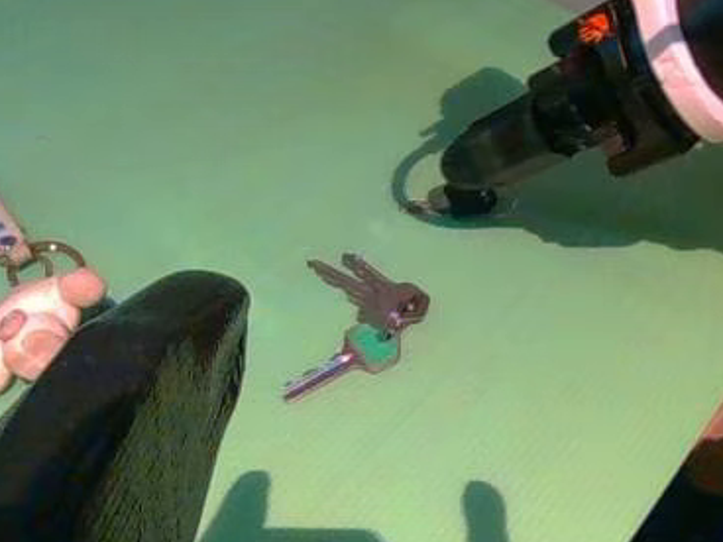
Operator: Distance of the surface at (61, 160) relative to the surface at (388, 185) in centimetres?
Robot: My estimate is 14 cm.
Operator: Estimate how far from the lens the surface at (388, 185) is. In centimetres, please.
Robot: Close to 37 cm.
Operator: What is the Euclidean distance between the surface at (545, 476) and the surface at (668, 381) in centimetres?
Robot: The distance is about 7 cm.
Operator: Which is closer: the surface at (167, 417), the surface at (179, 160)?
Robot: That's the surface at (167, 417).
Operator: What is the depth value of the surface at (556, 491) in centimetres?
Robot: The camera is 29 cm from the surface at (556, 491).
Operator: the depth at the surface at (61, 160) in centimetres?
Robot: It's roughly 36 cm from the lens.
